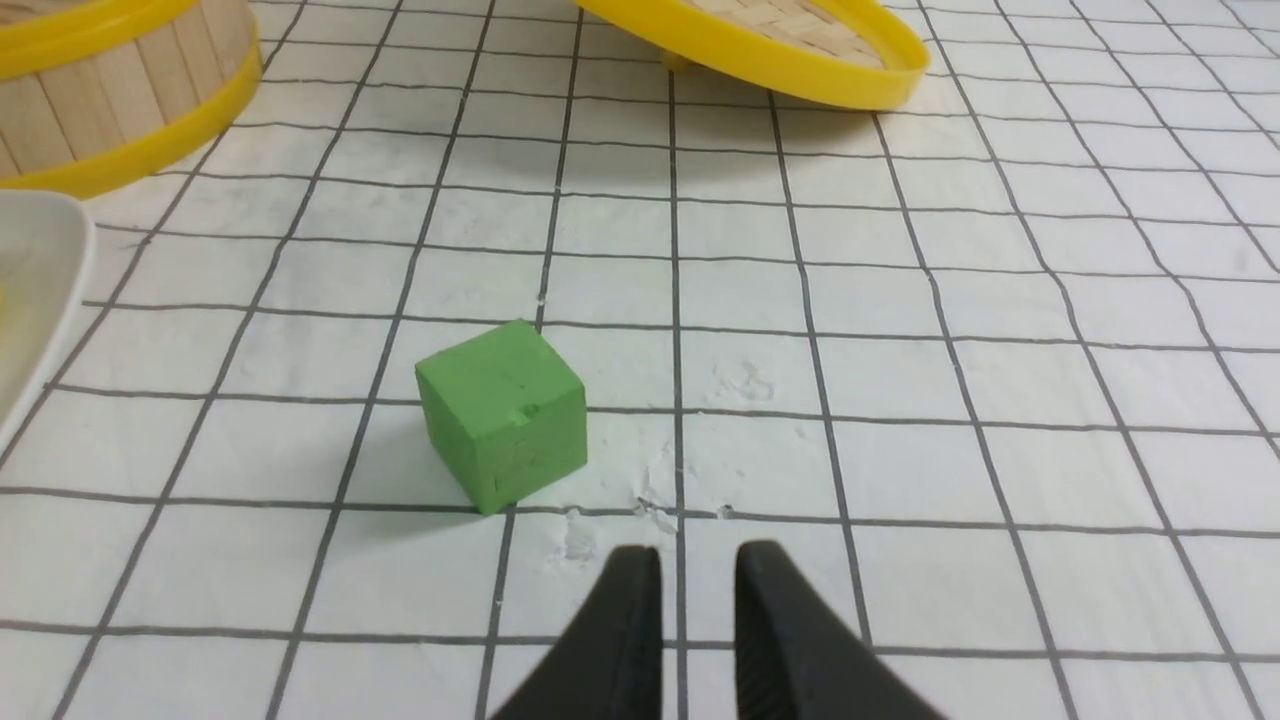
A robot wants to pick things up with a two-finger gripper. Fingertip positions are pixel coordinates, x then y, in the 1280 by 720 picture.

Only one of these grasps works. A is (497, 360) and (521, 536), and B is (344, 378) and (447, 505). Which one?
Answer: A

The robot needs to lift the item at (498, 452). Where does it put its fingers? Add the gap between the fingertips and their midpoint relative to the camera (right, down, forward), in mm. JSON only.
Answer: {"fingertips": [[366, 423], [647, 464]], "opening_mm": 83, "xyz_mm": [-44, 19, 262]}

